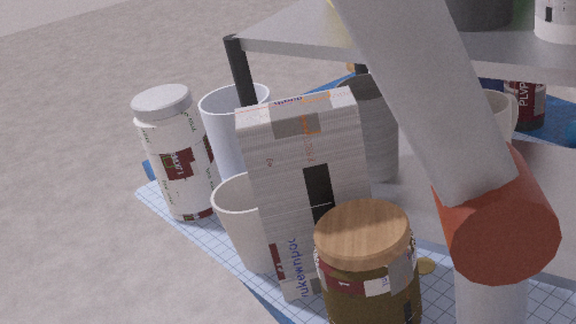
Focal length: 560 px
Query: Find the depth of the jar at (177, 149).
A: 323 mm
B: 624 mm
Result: B
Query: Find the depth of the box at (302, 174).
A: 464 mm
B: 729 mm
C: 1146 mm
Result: A
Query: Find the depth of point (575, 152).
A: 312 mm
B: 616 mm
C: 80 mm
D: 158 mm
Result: B
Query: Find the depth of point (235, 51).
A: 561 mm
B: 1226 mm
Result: A
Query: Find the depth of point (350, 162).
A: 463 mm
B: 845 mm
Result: A
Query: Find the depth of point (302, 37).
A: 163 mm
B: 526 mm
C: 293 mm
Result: B
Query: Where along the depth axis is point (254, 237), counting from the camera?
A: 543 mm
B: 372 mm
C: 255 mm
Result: A
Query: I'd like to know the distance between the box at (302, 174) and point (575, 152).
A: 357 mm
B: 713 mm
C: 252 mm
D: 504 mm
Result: A
